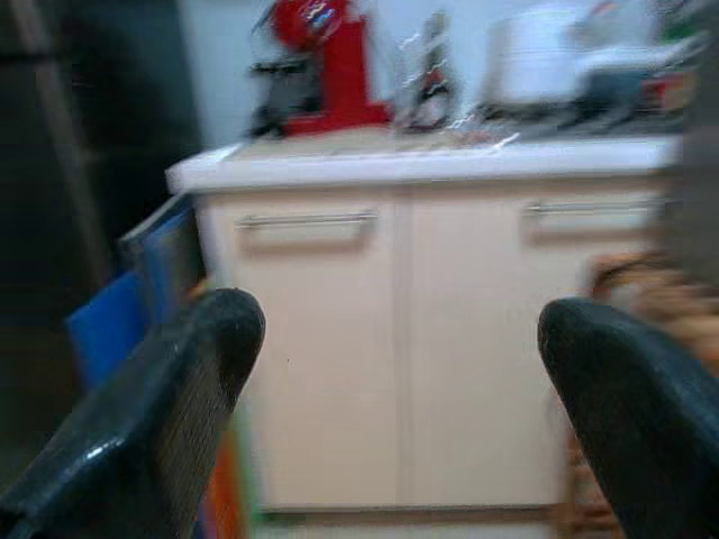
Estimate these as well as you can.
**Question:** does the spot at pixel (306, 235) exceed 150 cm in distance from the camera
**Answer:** nope

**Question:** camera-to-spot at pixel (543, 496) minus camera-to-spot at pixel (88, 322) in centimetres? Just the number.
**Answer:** 29.6

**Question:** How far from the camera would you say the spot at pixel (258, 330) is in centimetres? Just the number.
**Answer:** 10.1

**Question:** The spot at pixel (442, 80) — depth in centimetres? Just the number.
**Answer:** 103.1

